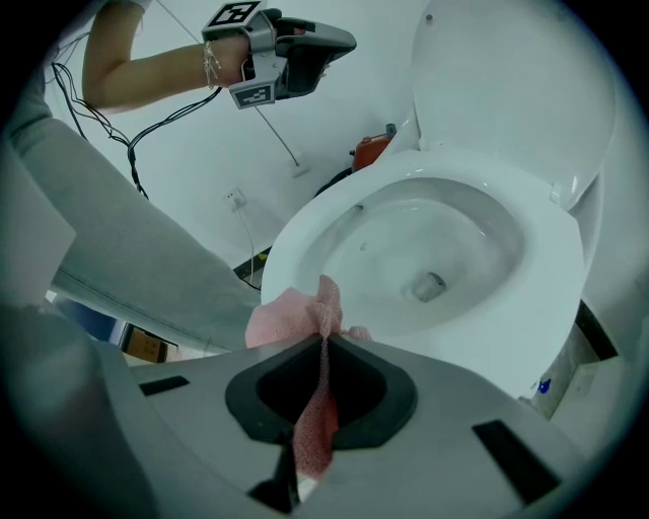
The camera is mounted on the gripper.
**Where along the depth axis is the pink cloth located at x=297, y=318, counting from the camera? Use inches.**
4.4 inches

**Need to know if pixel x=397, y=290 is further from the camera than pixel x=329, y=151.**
No

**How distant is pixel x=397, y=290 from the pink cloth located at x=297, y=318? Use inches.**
11.4 inches

